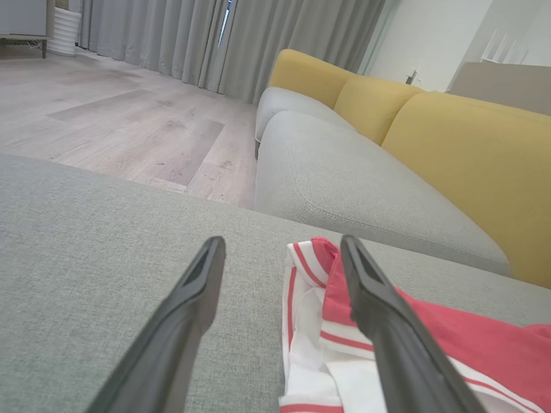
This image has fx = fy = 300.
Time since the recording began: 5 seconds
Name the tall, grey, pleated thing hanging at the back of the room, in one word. Curtain
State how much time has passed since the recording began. 5 seconds
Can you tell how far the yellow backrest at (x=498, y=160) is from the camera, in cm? 83.0 centimeters
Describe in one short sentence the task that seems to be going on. The gripper seems to be picking up or folding a red and white cloth item on the sofa.
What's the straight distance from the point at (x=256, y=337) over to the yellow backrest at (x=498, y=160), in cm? 94.2 centimeters
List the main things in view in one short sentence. A grey and yellow sofa, a red and white piece of fabric, grey curtains, a wood-plank floor and two gripper fingers are in view.
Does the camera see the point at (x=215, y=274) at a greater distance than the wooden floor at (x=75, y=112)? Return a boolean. false
